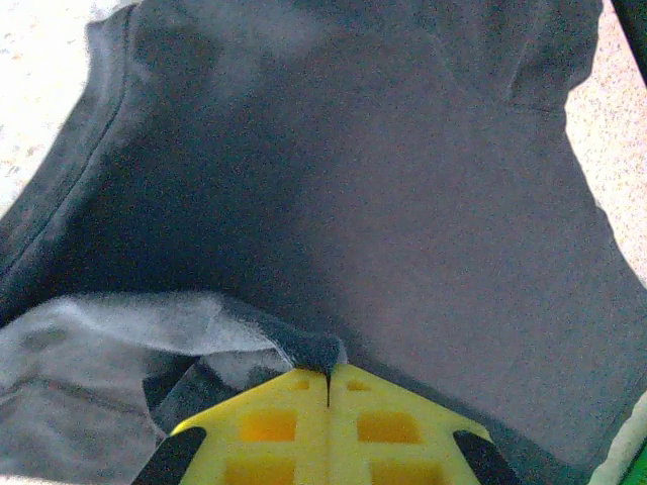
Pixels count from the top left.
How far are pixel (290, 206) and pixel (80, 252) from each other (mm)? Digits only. 115
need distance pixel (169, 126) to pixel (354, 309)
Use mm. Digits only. 166
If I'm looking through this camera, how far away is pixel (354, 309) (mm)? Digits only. 278
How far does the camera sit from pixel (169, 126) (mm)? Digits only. 204
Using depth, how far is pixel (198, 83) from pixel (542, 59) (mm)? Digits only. 262
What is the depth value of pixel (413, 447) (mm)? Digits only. 62
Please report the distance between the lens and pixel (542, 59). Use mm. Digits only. 303
